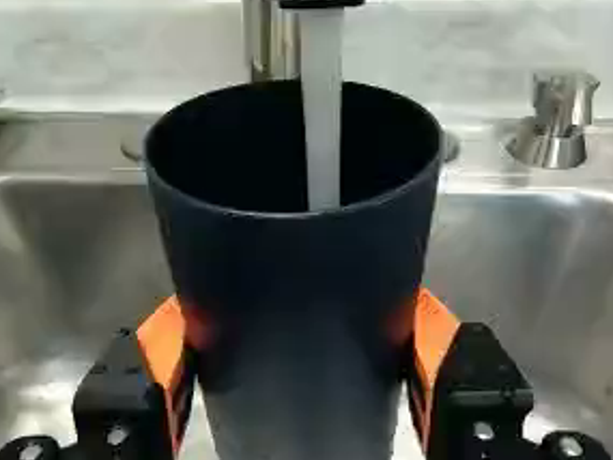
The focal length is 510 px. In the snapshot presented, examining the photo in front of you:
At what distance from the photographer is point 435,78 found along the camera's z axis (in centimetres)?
44.0

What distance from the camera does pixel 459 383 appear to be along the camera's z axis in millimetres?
131

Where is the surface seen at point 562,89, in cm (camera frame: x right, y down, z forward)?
(17.4, -9.6, 35.2)

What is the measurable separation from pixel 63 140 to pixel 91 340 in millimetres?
176

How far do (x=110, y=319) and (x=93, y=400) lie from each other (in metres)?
0.344

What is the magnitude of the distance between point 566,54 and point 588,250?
17.1 cm

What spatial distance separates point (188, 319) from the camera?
13.2 centimetres

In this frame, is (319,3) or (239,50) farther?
(239,50)

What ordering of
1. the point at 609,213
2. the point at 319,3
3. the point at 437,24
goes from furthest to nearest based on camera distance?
the point at 437,24
the point at 609,213
the point at 319,3

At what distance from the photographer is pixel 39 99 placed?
0.482 meters

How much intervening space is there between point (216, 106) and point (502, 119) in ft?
1.096

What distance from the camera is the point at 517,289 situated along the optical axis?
38.6cm

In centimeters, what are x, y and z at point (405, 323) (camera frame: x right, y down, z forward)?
(2.6, 2.5, 13.7)

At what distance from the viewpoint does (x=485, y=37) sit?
42.0cm

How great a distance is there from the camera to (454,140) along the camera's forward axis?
1.331ft

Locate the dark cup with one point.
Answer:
(297, 433)

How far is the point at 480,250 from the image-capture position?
376 millimetres

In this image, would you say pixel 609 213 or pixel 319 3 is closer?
pixel 319 3
